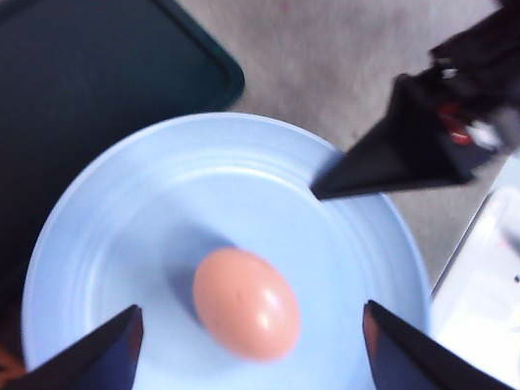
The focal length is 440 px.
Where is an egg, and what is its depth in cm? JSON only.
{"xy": [245, 305], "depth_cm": 20.5}
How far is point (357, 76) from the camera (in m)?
0.418
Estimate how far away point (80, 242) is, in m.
0.227
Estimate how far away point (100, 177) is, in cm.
22.5
